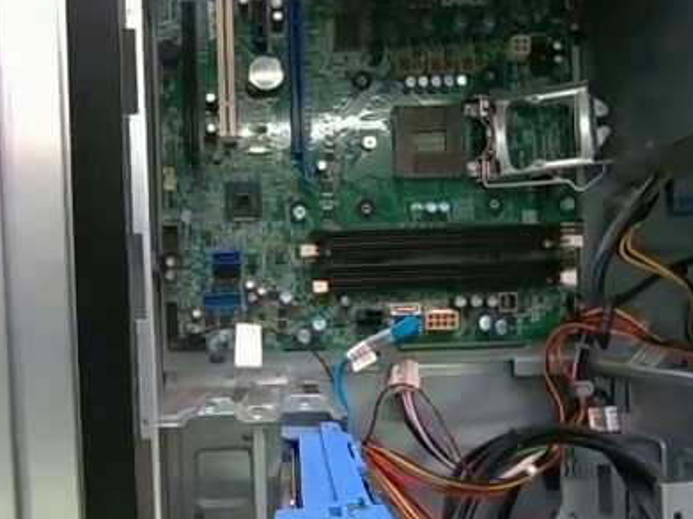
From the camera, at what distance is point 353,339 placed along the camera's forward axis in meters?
0.414

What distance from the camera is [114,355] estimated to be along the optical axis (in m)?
0.248

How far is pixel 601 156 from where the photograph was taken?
1.331ft

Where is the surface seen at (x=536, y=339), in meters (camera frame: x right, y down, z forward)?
(0.112, 0.048, 0.424)

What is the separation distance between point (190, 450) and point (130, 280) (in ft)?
0.640

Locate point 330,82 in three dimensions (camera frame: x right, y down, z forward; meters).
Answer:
(-0.010, -0.104, 0.425)

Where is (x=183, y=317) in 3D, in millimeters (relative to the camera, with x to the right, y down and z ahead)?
(-96, 34, 405)

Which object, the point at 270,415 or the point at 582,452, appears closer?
the point at 270,415

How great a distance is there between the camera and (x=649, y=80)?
0.366 m

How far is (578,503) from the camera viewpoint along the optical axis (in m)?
0.374

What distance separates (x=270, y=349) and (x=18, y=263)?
16.5 centimetres

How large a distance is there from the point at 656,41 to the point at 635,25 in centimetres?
2.4

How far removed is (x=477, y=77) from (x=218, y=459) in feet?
0.908

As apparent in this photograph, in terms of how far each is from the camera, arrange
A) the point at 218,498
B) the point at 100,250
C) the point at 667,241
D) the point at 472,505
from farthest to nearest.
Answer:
the point at 667,241 > the point at 218,498 > the point at 472,505 > the point at 100,250

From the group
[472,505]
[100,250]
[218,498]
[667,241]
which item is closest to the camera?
[100,250]

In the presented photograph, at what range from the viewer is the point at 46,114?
42.4 centimetres

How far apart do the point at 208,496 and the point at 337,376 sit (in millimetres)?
124

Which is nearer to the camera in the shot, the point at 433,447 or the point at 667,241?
the point at 433,447

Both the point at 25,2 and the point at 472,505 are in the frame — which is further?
the point at 25,2

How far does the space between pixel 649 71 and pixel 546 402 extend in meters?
0.194

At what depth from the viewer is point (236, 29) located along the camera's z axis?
419 mm

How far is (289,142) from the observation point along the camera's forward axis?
42.0 cm

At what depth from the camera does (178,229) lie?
1.317ft
